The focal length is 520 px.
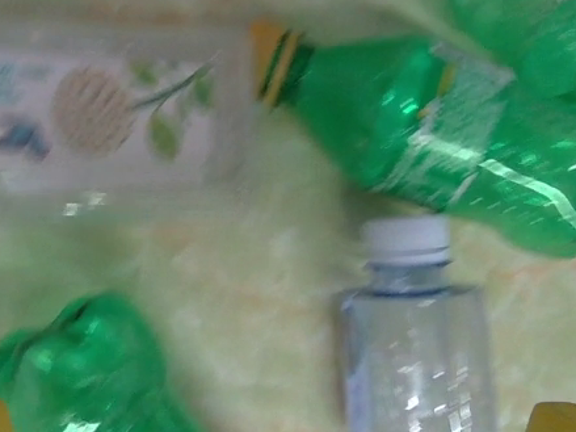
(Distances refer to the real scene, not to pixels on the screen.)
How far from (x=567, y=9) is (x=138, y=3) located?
0.165 metres

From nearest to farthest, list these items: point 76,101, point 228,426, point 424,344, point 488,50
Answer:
point 76,101, point 424,344, point 228,426, point 488,50

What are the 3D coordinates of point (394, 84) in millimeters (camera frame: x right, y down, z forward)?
(37, -45, 182)

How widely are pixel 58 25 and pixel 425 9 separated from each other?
0.534 ft

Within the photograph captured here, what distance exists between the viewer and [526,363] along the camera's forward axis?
26.0 cm

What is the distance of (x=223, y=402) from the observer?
0.207m

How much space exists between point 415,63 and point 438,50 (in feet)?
0.036

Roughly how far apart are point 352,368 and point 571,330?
13.9 cm

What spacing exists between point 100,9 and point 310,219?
11.8 centimetres

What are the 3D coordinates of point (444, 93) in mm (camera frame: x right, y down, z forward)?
(53, -42, 181)

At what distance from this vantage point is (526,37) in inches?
8.33

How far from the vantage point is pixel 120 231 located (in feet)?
0.643

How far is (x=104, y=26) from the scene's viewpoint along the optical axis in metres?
0.197

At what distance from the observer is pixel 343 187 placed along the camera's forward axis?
229mm

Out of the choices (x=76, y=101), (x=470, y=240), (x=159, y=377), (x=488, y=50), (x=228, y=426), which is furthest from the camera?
(x=470, y=240)

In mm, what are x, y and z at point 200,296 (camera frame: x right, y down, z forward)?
(-36, 32, 206)

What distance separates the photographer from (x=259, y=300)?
0.703 feet

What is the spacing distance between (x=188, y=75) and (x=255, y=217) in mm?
83

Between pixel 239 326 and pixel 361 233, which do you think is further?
pixel 361 233

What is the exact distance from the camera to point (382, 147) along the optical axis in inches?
7.37

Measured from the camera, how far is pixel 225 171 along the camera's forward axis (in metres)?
0.146

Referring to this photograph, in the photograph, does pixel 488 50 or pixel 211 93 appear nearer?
pixel 211 93

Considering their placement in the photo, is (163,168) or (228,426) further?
(228,426)
